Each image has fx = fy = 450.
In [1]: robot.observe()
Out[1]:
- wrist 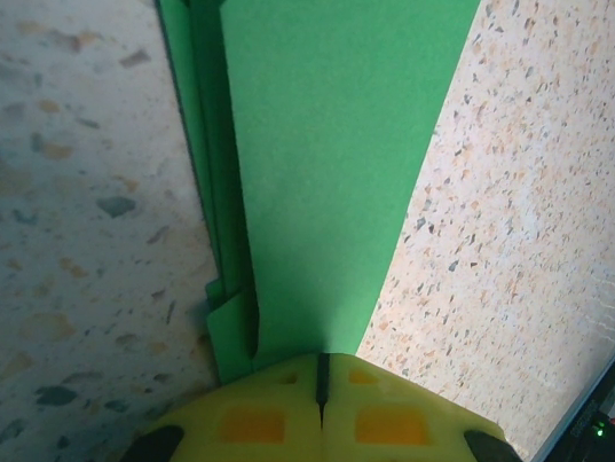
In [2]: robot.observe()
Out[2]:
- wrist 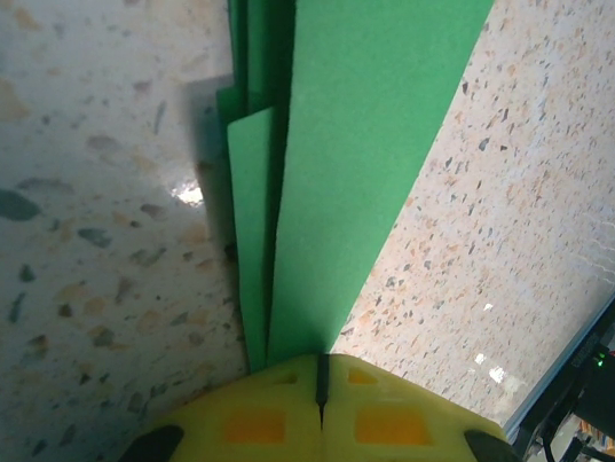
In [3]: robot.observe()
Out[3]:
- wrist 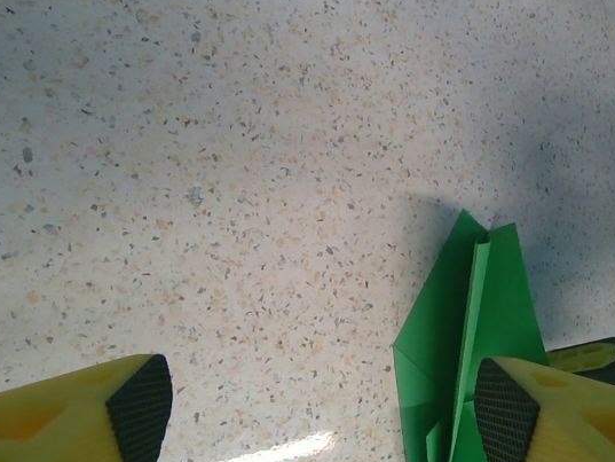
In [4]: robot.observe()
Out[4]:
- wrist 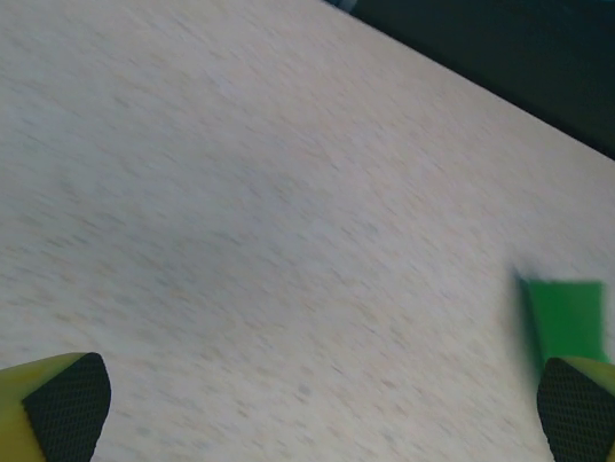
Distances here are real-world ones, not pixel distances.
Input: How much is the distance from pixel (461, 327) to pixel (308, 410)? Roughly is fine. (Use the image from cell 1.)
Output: I get 3 in.
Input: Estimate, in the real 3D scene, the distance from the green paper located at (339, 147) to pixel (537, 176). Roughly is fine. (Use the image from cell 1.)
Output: It's about 4 in.
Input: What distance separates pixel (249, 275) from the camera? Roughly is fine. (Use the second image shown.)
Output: It's about 3 in away.
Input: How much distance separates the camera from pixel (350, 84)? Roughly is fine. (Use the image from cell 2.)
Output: 2 in or so.
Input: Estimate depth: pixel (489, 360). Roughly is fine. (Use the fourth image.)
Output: Maybe 14 in.
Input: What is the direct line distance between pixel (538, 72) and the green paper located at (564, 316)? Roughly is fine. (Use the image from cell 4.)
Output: I get 12 in.
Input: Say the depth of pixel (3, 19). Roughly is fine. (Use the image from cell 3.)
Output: Looks like 6 in.
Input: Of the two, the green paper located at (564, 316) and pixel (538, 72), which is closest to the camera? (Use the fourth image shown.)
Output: The nearer one is the green paper located at (564, 316).
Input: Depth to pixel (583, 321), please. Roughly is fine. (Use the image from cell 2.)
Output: Roughly 14 in from the viewpoint.
